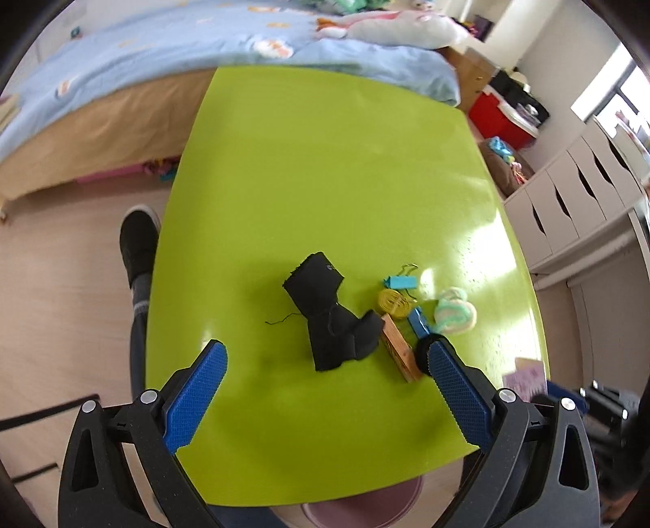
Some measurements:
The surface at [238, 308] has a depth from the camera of one hundred seventy-eight millimetres.
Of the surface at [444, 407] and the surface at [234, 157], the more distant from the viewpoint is the surface at [234, 157].
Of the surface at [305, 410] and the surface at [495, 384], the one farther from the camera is the surface at [495, 384].
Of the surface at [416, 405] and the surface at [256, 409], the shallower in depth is the surface at [256, 409].
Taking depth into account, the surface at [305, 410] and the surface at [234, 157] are two hundred forty-four millimetres apart.
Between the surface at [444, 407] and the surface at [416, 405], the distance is thirty-two millimetres.
